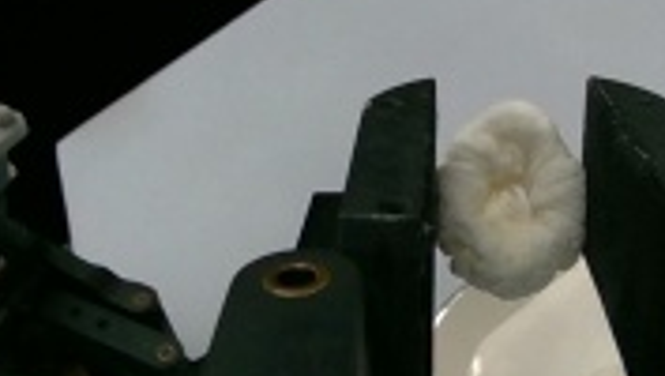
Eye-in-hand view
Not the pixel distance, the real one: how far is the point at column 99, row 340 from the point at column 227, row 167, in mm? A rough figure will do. approx. 195 millimeters
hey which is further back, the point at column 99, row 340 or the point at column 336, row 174 the point at column 336, row 174
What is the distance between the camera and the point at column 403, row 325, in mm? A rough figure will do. approx. 76 millimeters
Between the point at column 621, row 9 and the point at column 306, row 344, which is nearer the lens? the point at column 306, row 344
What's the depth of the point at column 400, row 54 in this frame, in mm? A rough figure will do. approx. 422 millimeters
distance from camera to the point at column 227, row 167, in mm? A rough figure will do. approx. 440 millimeters
